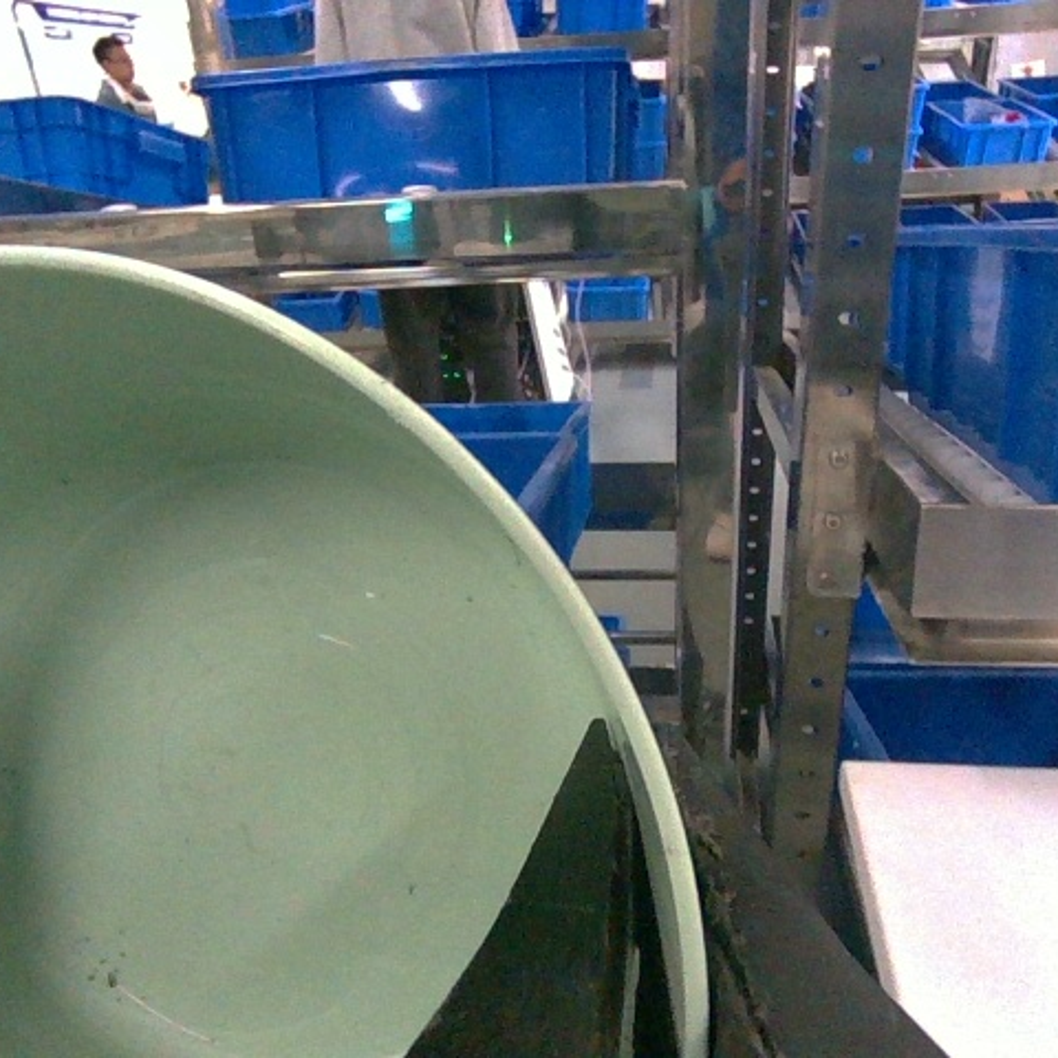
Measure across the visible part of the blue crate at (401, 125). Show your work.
Real span ≈ 45.3 cm
Opposite edges: (217, 136), (636, 113)
Apparent span = √((636 - 217)² + (136 - 113)²) = 420 px
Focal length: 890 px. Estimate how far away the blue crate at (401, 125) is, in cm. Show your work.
Depth = focal length · real span / apparent span = 890 · 45.3 / 420 = 96.0 cm
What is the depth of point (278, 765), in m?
0.118
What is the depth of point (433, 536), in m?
0.100
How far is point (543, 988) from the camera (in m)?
0.063
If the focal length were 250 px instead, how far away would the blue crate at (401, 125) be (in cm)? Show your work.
Depth = focal length · real span / apparent span = 250 · 45.3 / 420 = 27.0 cm
